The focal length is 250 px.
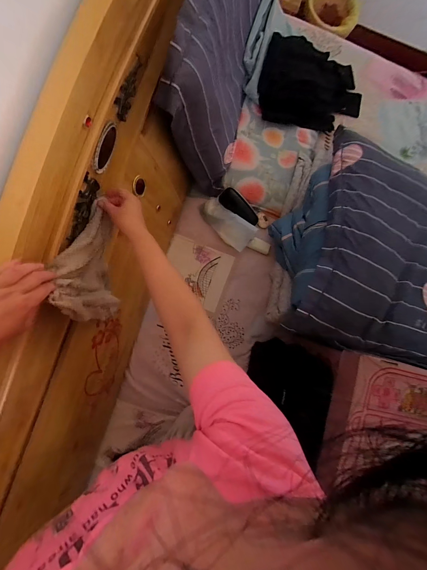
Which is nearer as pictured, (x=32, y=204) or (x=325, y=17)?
(x=32, y=204)

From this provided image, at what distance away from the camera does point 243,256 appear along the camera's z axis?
93.8 cm

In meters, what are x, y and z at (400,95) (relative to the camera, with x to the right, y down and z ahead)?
(0.836, -0.849, 1.100)

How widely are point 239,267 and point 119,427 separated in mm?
725

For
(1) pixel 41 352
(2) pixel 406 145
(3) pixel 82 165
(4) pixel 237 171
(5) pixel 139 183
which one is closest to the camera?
(3) pixel 82 165

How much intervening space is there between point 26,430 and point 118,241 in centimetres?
43.0

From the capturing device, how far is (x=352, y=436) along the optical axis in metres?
0.626

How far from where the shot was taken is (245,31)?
793mm

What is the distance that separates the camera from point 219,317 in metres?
0.932

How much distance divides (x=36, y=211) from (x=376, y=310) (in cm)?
73.7

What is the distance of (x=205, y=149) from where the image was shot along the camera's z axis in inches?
29.43

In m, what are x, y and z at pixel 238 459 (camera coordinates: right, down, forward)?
(0.021, 0.153, 0.215)

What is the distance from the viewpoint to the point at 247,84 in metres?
0.866

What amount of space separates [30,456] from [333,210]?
37.35 inches

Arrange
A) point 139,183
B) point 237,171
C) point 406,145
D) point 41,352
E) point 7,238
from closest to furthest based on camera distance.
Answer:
point 7,238
point 41,352
point 139,183
point 237,171
point 406,145

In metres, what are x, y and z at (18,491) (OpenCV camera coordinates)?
(-0.419, 0.443, 0.527)

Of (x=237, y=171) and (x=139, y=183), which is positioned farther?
(x=237, y=171)

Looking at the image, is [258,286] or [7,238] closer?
[7,238]

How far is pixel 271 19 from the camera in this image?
33.13 inches

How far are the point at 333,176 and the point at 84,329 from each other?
81.4cm

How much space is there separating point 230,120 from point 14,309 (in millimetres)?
805

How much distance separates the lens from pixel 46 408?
1.750ft

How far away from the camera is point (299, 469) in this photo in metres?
0.218
